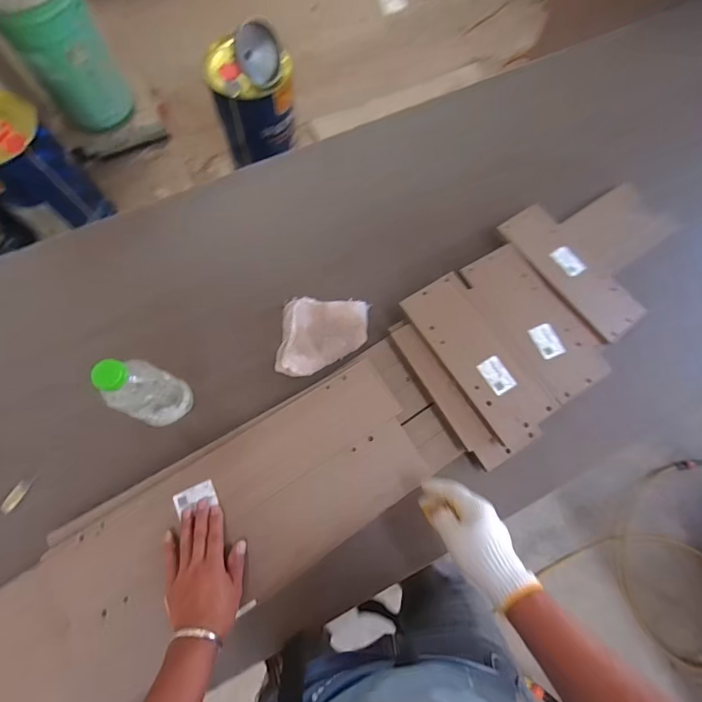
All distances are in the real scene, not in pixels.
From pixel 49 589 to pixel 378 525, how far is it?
48.2 cm

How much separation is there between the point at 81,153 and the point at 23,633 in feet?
5.014

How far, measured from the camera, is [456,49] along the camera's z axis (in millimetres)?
1660

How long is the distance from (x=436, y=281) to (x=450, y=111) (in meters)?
0.415

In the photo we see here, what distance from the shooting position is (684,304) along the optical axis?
1501 mm

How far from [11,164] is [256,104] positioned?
696mm

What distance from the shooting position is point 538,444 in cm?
70.0

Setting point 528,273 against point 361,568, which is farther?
point 528,273

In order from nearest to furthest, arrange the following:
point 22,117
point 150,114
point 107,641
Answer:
point 107,641 → point 22,117 → point 150,114

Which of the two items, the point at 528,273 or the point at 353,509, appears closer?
the point at 353,509

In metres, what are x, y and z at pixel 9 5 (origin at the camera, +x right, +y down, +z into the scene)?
(-0.967, -0.977, 1.170)

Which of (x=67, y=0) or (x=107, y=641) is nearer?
(x=107, y=641)

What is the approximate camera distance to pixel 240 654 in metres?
0.591

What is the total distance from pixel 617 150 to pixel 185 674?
56.98 inches

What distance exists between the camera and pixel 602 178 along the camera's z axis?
46.76 inches

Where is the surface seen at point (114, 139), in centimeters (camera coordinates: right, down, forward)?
(-88.1, -78.8, 153.7)

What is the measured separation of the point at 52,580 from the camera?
58.9cm

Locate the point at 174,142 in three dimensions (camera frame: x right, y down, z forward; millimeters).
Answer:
(-692, -816, 1621)

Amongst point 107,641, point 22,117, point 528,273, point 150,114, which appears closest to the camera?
point 107,641

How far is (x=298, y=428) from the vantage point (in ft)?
2.191

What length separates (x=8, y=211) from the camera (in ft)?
4.062

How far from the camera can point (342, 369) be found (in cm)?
69.4

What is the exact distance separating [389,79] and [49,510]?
72.97 inches
